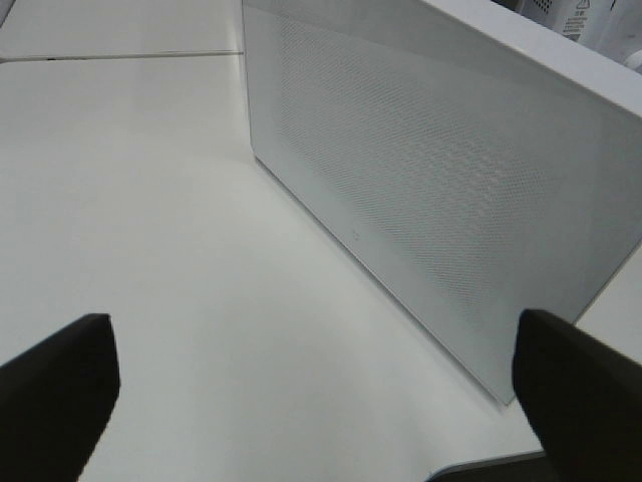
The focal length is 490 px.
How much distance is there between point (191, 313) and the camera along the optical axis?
0.416m

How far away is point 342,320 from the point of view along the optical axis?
414 mm

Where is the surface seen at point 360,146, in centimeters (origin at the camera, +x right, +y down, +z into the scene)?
(3.1, -5.4, 36.6)

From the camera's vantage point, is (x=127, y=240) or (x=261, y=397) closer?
(x=261, y=397)

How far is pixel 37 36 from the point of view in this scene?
70.4 centimetres

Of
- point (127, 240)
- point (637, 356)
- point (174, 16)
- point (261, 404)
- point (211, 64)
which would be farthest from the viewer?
point (174, 16)

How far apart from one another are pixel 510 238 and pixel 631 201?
74 millimetres

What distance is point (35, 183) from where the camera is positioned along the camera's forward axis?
0.512 metres

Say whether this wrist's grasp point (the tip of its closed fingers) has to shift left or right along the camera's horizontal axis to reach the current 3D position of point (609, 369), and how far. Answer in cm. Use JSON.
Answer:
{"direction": "right", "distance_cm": 5.2}

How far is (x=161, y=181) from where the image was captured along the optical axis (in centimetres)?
51.9

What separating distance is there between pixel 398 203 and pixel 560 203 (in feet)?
0.419

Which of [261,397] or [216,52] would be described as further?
[216,52]

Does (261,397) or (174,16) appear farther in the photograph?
(174,16)

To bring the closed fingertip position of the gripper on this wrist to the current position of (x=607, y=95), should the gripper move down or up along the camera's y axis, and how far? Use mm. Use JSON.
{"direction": "up", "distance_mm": 83}

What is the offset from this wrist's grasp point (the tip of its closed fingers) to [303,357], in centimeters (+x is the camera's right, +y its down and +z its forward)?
(-1.2, 7.8, 27.1)

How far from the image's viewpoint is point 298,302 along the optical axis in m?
0.425

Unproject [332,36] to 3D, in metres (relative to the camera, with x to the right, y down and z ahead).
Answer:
(0.009, -0.124, 0.339)

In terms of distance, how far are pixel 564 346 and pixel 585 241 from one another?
6.51 inches

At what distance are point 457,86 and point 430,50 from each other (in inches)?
1.01

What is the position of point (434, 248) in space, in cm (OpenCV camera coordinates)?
(8.1, 2.0, 34.6)

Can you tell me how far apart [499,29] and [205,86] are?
18.19 inches

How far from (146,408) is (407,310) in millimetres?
218

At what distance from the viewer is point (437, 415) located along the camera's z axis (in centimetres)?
36.5

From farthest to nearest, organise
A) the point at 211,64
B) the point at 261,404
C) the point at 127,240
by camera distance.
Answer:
the point at 211,64
the point at 127,240
the point at 261,404

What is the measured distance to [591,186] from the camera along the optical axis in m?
0.229

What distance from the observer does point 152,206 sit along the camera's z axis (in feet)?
1.626

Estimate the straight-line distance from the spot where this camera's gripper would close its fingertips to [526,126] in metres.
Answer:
0.177
